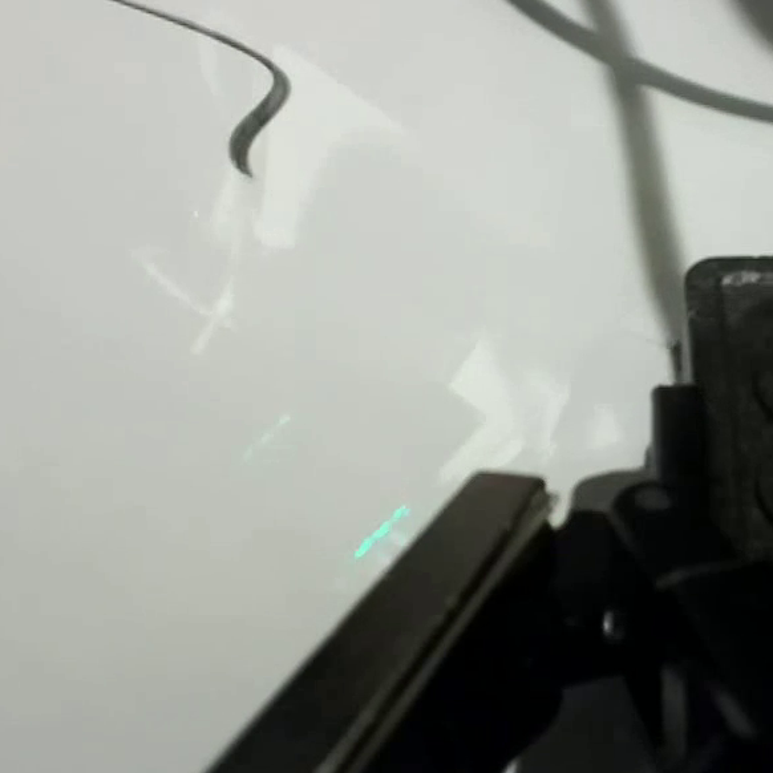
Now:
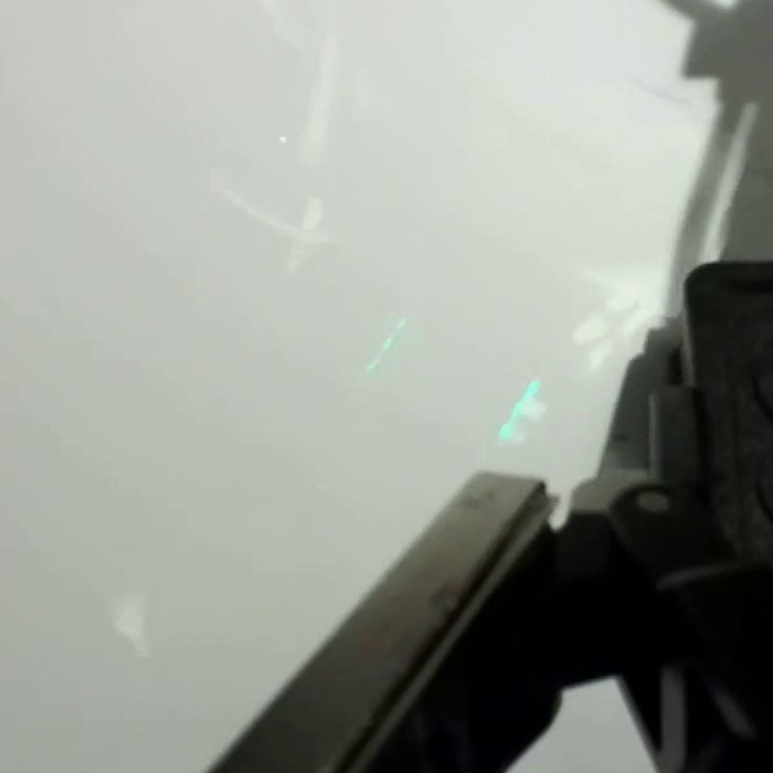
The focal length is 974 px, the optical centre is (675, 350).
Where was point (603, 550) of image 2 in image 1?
on the gripper
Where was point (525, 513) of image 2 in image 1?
on the gripper
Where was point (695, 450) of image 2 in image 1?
on the gripper
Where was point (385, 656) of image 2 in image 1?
on the gripper
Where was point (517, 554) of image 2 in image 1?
on the gripper
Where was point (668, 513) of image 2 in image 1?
on the gripper
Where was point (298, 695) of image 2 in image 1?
on the gripper
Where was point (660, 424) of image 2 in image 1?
on the gripper
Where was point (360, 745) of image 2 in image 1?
on the gripper
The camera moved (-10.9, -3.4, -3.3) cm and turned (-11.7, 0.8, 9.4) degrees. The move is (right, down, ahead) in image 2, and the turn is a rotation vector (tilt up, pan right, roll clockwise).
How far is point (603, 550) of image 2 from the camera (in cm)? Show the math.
In image 1: it moves with the camera, so can't triangulate
Depth by eye ≈ 12.1 cm
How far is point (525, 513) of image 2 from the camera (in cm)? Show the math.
In image 1: it moves with the camera, so can't triangulate
Depth by eye ≈ 11.7 cm
